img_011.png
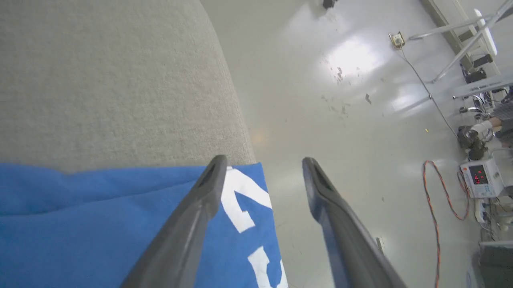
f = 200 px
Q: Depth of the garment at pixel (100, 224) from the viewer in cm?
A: approximately 12.7 cm
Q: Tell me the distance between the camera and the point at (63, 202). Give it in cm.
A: approximately 12.0 cm
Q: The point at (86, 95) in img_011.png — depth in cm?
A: approximately 14.2 cm
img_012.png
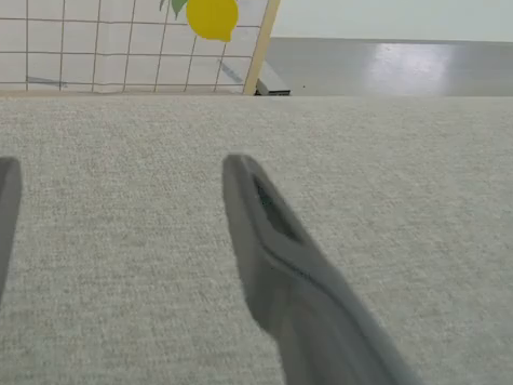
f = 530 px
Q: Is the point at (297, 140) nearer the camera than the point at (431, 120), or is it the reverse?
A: the point at (297, 140)
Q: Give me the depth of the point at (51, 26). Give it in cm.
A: approximately 66.8 cm
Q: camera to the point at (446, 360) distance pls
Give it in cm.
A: approximately 16.4 cm
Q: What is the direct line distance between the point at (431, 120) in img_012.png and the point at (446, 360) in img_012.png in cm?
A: approximately 15.7 cm
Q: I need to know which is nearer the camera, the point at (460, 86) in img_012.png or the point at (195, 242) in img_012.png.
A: the point at (195, 242) in img_012.png
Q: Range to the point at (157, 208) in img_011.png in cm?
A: approximately 14.9 cm
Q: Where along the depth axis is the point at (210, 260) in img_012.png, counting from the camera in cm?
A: approximately 16.8 cm
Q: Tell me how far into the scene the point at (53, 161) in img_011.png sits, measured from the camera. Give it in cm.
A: approximately 12.3 cm
